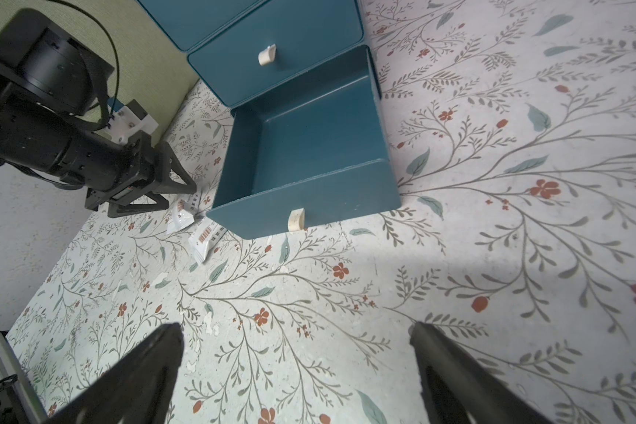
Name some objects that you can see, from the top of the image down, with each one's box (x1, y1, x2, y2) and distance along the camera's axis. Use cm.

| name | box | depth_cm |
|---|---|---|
| blue drawer box | [207, 46, 400, 239] | 32.3 |
| white packet | [189, 217, 227, 264] | 32.2 |

